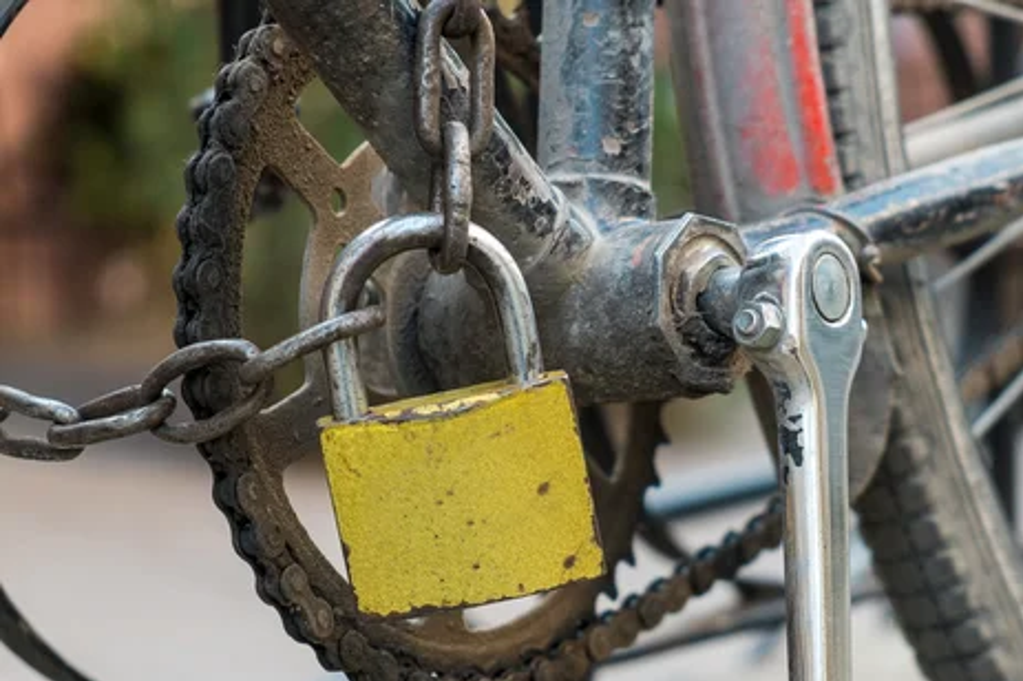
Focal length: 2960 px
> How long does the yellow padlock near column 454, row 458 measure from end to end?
approximately 4.0 in
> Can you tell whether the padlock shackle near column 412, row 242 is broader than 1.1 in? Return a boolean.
true
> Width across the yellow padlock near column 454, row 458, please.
approximately 2.6 in
